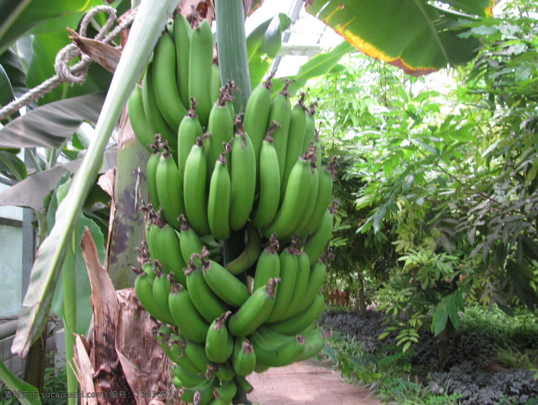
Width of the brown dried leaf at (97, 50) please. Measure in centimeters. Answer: 3.3 cm
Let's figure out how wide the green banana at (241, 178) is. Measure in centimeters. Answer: 3.6 cm
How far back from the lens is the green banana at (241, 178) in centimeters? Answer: 72.8 cm
